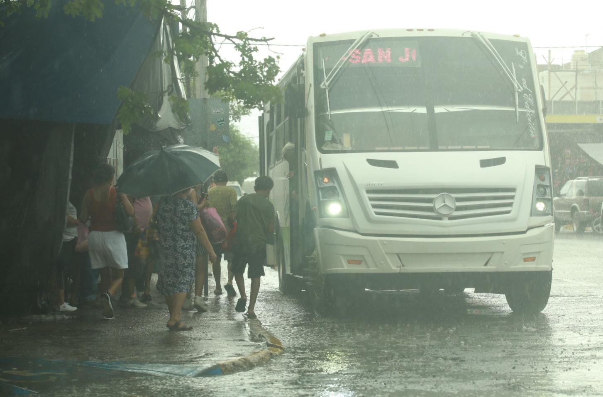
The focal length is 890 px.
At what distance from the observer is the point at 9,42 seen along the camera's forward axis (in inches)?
345

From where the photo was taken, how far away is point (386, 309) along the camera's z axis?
437 inches

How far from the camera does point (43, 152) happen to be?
928 centimetres

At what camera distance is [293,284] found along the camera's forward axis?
13773 millimetres

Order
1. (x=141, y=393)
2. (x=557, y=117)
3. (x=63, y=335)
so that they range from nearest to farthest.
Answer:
(x=141, y=393) < (x=63, y=335) < (x=557, y=117)

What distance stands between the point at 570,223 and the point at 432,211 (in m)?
23.7

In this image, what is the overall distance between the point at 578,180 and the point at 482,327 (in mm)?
23306

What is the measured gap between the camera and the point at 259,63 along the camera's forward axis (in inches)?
351

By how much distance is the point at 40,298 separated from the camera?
9.95m

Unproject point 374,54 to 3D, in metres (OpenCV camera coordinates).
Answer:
(0.84, -1.67, 10.29)

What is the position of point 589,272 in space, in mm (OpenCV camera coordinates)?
(5205, 1333, 16094)

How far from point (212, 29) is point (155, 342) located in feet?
10.7

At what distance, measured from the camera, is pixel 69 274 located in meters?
11.2

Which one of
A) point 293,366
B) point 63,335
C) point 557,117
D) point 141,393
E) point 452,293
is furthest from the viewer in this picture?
point 557,117

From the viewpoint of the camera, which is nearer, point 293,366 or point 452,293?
point 293,366

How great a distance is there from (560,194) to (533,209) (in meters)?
24.1

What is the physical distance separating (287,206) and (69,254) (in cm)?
317

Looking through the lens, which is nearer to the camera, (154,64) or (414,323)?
(414,323)

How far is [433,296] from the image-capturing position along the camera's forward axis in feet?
41.3

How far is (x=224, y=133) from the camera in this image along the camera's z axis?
57.6 feet

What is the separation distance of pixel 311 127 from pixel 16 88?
10.7 feet

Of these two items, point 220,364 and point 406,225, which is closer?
point 220,364

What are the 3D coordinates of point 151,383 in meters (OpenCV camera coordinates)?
(-1.04, 1.28, 6.17)
